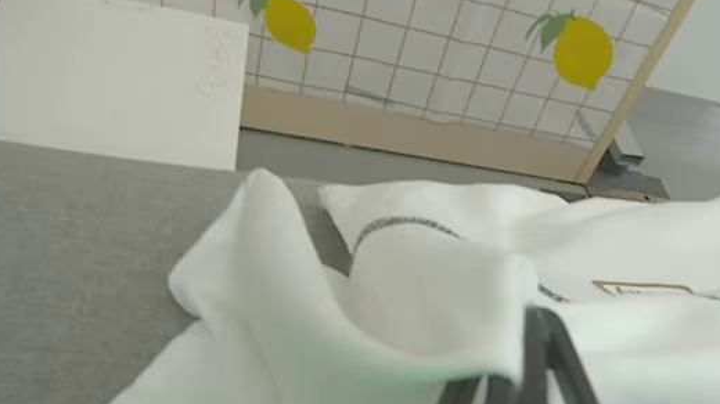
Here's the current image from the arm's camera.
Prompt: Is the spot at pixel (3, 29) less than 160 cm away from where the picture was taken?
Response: yes

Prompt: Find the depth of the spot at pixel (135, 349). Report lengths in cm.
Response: 22.2 cm

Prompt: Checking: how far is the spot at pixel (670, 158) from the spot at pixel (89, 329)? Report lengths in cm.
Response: 104.8 cm

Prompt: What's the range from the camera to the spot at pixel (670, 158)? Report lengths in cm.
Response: 107.4 cm

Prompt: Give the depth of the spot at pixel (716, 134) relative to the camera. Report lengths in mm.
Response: 1152 mm

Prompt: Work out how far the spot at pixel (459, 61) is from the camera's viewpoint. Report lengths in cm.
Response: 81.5 cm

